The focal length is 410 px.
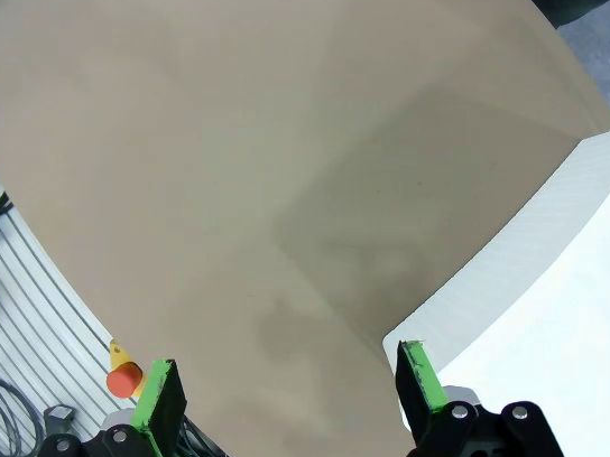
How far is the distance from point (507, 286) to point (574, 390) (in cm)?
19.6

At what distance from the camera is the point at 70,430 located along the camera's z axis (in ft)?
1.68

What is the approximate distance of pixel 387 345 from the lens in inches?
14.59

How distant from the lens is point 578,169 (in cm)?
32.4

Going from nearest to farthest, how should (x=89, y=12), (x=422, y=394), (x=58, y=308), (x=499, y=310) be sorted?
(x=422, y=394) → (x=499, y=310) → (x=89, y=12) → (x=58, y=308)

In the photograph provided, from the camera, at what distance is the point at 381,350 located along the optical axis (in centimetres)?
38.6

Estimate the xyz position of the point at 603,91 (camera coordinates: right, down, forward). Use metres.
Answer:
(1.127, -0.510, 1.169)

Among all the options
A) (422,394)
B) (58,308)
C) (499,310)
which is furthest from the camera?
(58,308)

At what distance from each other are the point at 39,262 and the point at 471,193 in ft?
1.89

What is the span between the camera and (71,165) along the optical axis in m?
0.37

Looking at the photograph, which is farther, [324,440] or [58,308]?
[58,308]

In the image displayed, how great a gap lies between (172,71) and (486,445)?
0.39 meters

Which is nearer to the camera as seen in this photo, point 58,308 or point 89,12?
point 89,12

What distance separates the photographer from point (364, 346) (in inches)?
15.19

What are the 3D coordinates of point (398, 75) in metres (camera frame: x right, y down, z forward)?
(0.091, -0.148, 0.368)

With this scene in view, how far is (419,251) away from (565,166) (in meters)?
0.18

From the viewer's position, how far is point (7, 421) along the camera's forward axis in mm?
521

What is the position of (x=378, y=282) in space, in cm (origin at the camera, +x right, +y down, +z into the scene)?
(7.0, 5.2, 38.2)

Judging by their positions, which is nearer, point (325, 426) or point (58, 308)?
point (325, 426)

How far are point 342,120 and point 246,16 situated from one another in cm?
14.4

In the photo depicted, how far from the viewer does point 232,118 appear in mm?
369

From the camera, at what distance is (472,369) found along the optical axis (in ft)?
0.80

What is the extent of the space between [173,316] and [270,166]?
0.578 ft
